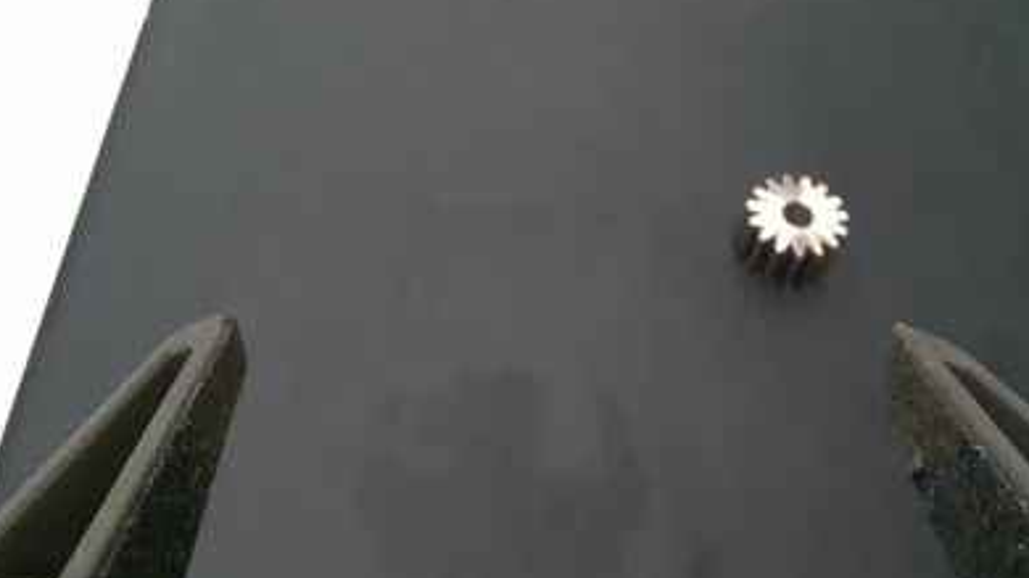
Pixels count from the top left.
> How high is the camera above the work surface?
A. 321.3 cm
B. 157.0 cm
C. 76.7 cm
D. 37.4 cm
D. 37.4 cm
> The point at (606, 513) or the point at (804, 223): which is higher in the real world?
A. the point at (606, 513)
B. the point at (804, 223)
B. the point at (804, 223)
